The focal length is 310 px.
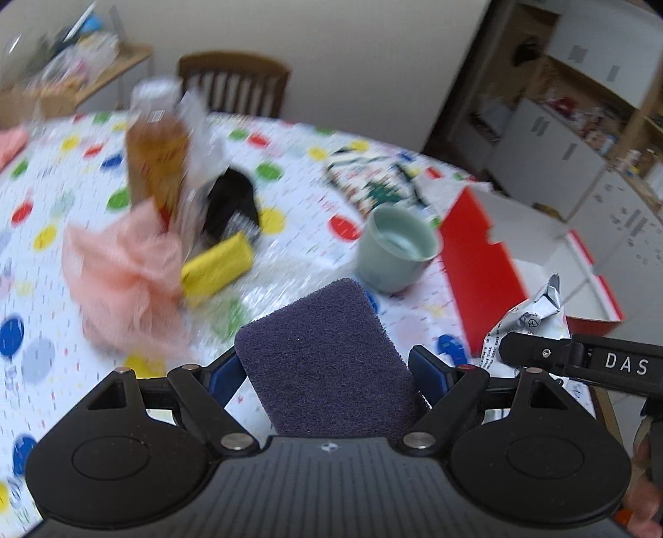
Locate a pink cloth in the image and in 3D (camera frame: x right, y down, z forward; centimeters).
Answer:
(119,273), at (-15.2, -0.1, 19.1)

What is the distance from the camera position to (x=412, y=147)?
137.9 cm

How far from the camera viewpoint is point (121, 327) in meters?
0.182

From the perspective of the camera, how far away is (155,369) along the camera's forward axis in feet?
0.754

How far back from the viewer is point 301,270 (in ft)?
1.127

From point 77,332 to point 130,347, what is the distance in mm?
107

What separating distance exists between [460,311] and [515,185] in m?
2.289

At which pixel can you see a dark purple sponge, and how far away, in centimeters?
[327,356], 12.2 centimeters

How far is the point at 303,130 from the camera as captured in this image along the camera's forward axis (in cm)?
58.4

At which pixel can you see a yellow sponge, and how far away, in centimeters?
(218, 265), 28.2 centimeters

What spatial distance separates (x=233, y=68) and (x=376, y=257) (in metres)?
1.054

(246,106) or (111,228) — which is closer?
(111,228)

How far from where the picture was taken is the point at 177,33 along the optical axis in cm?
78.7

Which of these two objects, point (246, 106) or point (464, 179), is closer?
point (464, 179)

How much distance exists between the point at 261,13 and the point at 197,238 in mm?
1055

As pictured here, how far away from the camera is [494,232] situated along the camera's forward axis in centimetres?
44.6

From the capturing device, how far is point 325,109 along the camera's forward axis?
1.176m

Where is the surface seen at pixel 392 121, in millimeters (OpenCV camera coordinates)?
(290, -695, 1256)

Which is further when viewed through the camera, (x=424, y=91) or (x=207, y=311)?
(x=424, y=91)

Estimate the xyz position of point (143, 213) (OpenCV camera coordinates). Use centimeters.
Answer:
(-14.7, -5.0, 21.4)
